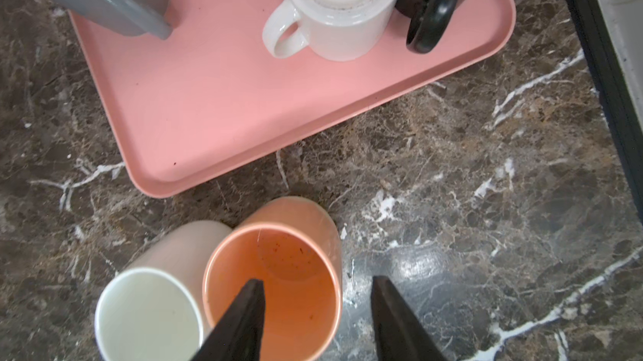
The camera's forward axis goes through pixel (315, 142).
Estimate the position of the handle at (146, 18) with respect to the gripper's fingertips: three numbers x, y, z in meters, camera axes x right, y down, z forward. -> (-0.138, -0.146, 0.113)
